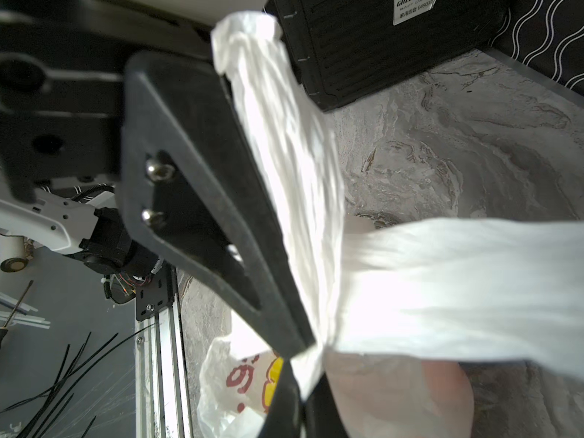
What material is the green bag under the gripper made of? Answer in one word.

Plastic, though the bag is white rather than green.

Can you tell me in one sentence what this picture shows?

A black robotic gripper is close to the camera among the white strips of a plastic bag, above a grey marbled surface, with other robot parts visible on the left.

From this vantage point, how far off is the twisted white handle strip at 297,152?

It's 0.07 m away.

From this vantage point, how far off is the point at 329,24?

It's about 0.39 m away.

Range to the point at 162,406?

The camera is 0.38 m from the point at 162,406.

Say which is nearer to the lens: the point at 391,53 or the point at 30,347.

Pretty sure it's the point at 391,53.

